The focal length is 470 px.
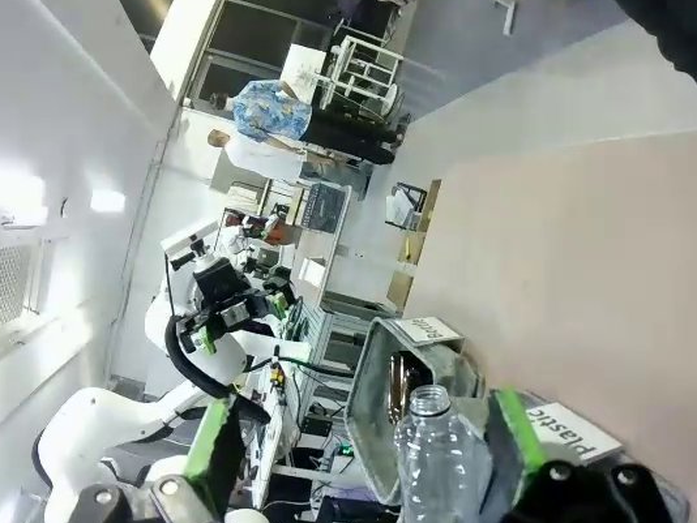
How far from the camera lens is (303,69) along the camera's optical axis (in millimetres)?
4710

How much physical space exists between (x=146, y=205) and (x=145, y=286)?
3.130 ft

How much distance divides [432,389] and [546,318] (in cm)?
17.2

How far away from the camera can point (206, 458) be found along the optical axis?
0.364 feet

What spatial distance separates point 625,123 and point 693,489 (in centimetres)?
165.4

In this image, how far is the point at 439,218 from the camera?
34.75 inches

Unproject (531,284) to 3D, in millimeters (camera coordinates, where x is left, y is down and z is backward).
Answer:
(-229, 29, -557)

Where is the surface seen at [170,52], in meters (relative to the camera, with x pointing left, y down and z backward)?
(2.114, -2.476, -4.935)

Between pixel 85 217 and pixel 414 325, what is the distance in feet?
11.712

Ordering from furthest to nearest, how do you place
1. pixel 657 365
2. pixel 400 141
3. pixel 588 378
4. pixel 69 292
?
1. pixel 400 141
2. pixel 69 292
3. pixel 588 378
4. pixel 657 365

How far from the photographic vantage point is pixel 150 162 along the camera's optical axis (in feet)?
16.659

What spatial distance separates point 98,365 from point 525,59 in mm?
5124

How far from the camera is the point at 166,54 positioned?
16.174ft

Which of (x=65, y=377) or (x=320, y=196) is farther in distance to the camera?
(x=65, y=377)

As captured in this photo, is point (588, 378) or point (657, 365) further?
point (588, 378)

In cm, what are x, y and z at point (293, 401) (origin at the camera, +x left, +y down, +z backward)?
(29.5, 73.8, -240.3)

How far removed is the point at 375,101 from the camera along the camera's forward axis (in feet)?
16.465

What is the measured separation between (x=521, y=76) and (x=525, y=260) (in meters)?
2.214

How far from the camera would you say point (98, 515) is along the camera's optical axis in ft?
0.269

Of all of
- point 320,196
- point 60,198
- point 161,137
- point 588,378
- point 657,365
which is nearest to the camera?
point 657,365

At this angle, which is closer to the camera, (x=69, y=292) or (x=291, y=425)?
(x=291, y=425)

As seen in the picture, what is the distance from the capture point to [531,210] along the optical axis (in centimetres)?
59.7

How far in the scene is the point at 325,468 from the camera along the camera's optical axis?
94.91 inches
